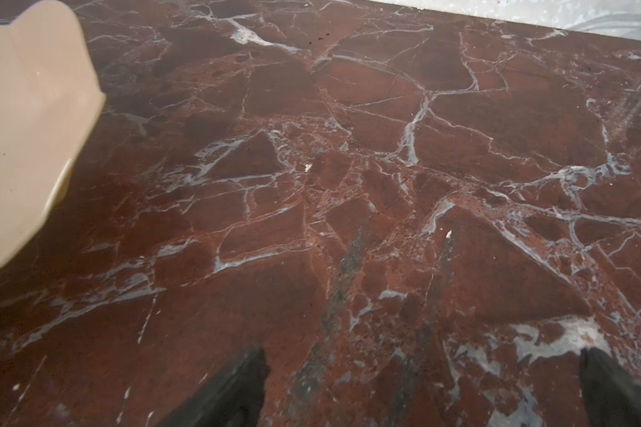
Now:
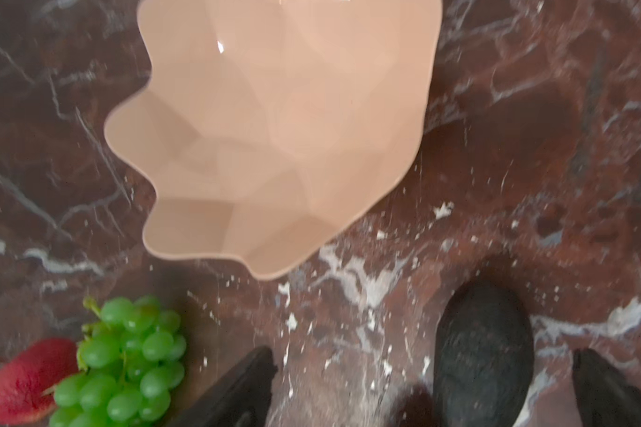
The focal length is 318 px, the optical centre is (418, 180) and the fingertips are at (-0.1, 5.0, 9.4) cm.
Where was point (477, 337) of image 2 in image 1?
out of view
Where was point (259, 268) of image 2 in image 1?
out of view
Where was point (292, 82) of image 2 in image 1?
out of view
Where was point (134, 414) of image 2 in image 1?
out of view
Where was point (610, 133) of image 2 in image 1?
[359, 332]
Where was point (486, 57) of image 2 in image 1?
[224, 213]
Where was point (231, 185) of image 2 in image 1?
out of view
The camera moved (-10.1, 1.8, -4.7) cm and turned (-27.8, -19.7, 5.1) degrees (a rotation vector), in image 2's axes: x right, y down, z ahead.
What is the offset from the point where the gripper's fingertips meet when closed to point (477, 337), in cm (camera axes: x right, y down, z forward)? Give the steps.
In image 1: out of view, so can't triangulate
Estimated depth ≈ 16.9 cm
Right of the camera ≈ 3.1 cm
Down from the camera ≈ 7.8 cm
Offset = (right, down, depth) - fingertips = (3.1, 7.8, 16.9) - (-0.1, 5.0, 9.4) = (3.2, 2.8, 7.5) cm
Between the fingers? no
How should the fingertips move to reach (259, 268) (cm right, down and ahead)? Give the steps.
In image 1: out of view, so can't triangulate
Estimated depth ≈ 18.9 cm
Right of the camera ≈ -9.4 cm
Down from the camera ≈ 4.9 cm
Offset = (right, down, depth) - fingertips = (-9.4, 4.9, 18.9) - (-0.1, 5.0, 9.4) = (-9.3, -0.1, 9.5) cm
Between the fingers? no
